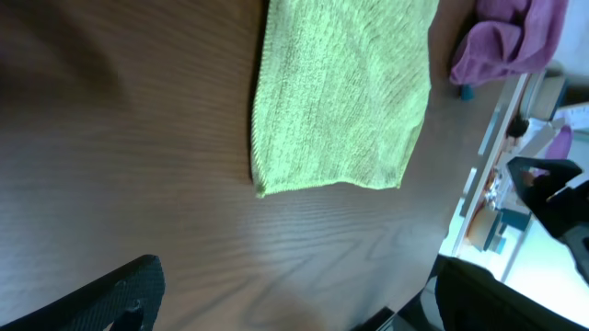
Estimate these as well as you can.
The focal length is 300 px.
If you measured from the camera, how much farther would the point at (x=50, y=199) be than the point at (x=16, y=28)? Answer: Approx. 24 mm
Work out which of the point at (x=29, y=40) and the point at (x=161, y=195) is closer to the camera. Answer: The point at (x=29, y=40)
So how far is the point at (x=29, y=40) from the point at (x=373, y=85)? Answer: Approx. 247 mm
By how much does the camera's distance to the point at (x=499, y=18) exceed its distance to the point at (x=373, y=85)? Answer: Approx. 145 mm
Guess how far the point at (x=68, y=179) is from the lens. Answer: Approx. 130 mm
